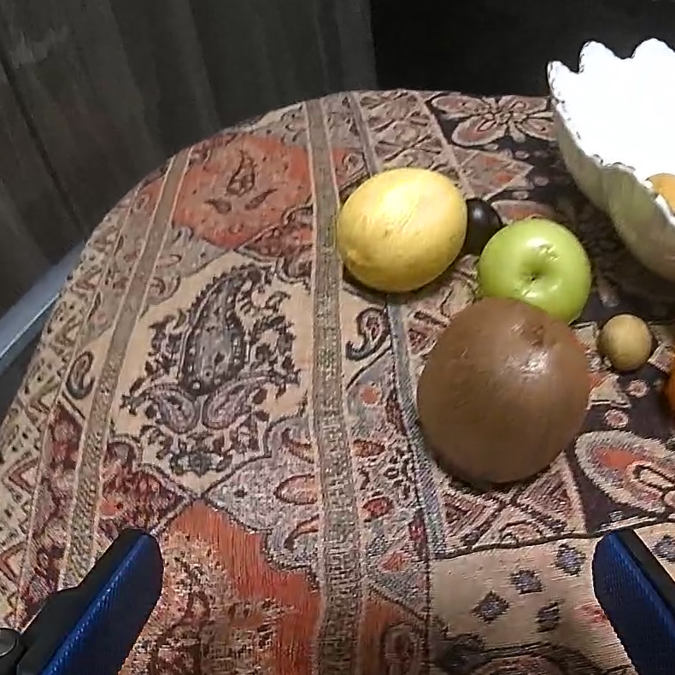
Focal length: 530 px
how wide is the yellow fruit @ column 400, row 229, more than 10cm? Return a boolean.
False
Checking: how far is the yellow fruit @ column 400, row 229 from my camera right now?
20.6cm.
